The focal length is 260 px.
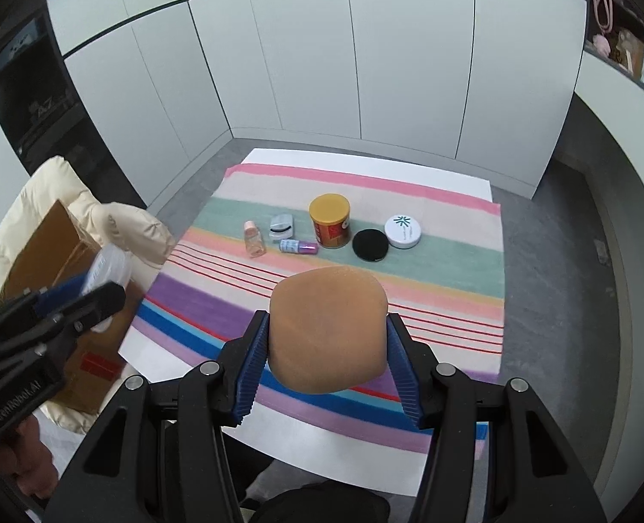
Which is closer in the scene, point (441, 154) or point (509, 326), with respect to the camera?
point (509, 326)

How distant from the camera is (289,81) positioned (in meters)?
1.065

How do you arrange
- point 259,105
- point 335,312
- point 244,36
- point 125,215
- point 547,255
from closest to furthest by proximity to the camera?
point 335,312 → point 125,215 → point 547,255 → point 244,36 → point 259,105

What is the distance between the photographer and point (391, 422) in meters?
0.255

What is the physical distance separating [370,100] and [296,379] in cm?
119.3

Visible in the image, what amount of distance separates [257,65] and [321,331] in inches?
55.56

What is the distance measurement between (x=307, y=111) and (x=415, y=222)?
1.084 metres

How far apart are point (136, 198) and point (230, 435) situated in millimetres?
1299

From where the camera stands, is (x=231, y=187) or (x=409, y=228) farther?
(x=231, y=187)

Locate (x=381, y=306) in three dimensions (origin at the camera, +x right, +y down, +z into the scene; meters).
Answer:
(0.026, 0.020, 0.115)

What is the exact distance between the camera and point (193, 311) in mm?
367

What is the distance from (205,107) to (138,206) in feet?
2.296

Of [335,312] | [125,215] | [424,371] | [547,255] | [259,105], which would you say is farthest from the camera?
[259,105]

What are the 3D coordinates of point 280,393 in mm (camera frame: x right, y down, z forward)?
(-51, 162, 291)

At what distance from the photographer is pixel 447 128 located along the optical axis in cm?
93.2

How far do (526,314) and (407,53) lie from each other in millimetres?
1062

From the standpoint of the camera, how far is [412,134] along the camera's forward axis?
1.043 m

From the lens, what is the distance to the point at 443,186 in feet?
1.444

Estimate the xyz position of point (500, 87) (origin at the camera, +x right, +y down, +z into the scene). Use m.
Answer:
(0.675, -0.647, 0.657)

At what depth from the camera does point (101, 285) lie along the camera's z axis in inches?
4.34

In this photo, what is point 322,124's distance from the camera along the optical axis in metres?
1.221

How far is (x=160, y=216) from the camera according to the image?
4.062ft

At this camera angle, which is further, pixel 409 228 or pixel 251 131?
pixel 251 131
